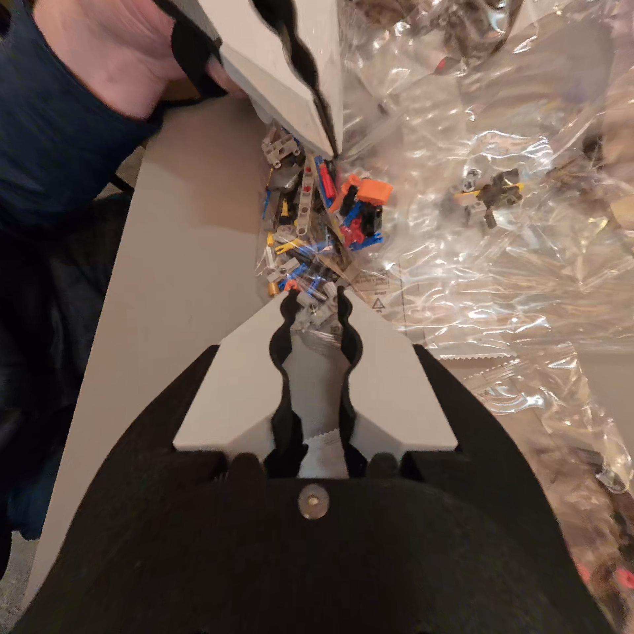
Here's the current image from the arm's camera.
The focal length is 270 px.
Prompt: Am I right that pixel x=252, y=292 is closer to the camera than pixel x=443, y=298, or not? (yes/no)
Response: no

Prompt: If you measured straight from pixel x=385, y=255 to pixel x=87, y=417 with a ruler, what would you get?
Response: 249 mm

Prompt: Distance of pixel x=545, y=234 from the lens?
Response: 156 mm

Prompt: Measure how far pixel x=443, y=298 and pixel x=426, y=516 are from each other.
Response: 137 mm

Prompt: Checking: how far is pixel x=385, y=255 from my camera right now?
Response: 176 mm

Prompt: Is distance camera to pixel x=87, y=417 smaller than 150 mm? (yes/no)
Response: no

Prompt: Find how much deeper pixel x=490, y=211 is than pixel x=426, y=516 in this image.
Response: 115 mm

